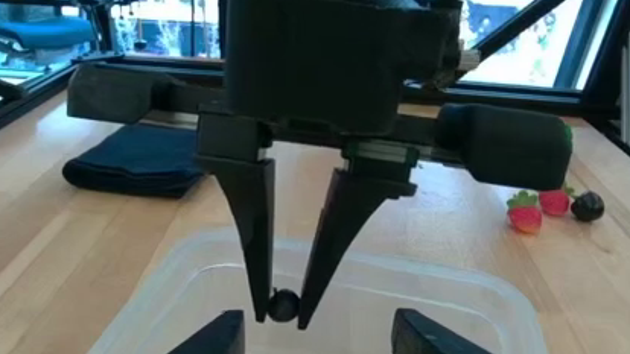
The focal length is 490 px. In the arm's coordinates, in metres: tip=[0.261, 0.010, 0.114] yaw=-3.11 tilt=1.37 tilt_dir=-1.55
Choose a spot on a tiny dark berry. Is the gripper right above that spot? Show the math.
Tiny dark berry: pixel (588, 204)
Where the gripper would land: below the picture
Error right in the picture: about 0.275 m
Error up in the picture: about 0.314 m
Picture right, in the arm's axes = (cos(yaw), sin(yaw)) = (cos(-3.11), sin(-3.11)) = (-1.000, -0.032)
Picture up, in the arm's axes = (-sin(yaw), cos(yaw)) = (0.032, -1.000)
Move = error right * picture right + error up * picture up = 0.275 * (-1.000, -0.032) + 0.314 * (0.032, -1.000) = (-0.265, -0.323) m
Goal = tip + move = (0.261, 0.010) + (-0.265, -0.323) = (-0.004, -0.313) m
Distance to move = sqrt((-0.265)^2 + (-0.323)^2) = 0.418 m
Lined up (within 0.02 m)? 0.418 >= 0.02, so no
